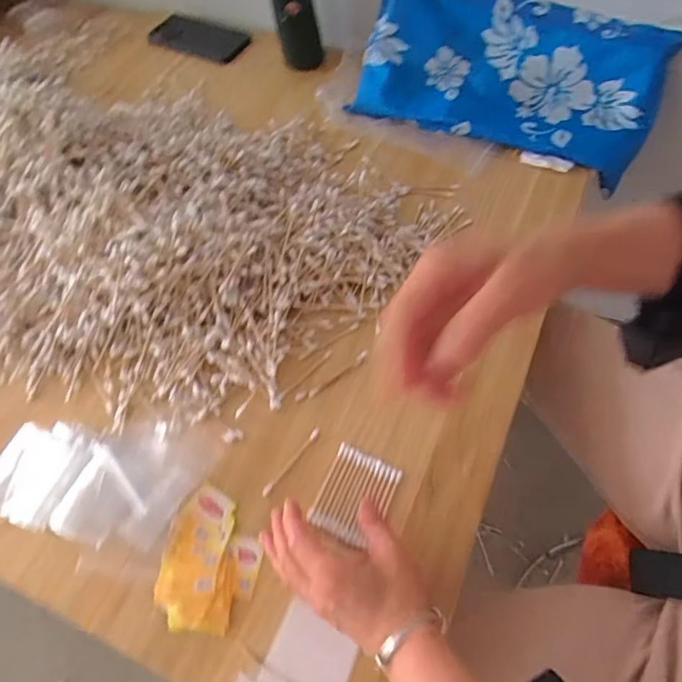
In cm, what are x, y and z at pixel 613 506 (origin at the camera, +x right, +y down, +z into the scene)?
(25.8, 15.4, 49.1)

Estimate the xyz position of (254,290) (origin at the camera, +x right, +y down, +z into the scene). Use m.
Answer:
(-0.083, -0.053, 0.539)

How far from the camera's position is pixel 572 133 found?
1.824 ft

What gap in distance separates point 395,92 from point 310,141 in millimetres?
121

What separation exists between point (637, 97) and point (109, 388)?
0.627m

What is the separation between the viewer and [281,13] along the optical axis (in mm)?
639

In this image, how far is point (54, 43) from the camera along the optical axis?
31.62 inches

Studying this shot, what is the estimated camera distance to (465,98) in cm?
58.8

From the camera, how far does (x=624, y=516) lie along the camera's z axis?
1.579ft

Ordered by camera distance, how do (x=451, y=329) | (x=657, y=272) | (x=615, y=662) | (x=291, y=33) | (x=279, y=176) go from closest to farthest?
1. (x=451, y=329)
2. (x=657, y=272)
3. (x=615, y=662)
4. (x=279, y=176)
5. (x=291, y=33)

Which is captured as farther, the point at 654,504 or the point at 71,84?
the point at 71,84

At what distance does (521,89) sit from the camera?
57.7 centimetres

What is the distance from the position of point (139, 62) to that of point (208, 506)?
634mm

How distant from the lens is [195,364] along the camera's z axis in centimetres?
53.4

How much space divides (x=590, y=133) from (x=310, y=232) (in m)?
0.335

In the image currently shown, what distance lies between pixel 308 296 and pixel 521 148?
29.8 cm

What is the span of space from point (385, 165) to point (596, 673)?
1.701 ft

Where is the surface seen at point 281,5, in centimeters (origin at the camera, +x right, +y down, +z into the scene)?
(-7.2, -41.5, 63.0)

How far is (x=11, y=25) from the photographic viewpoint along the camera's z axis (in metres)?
0.861

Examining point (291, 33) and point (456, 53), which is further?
point (291, 33)

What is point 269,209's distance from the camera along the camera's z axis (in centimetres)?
58.1

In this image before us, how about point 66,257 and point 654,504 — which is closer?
point 654,504

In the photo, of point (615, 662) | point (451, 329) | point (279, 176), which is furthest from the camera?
point (279, 176)
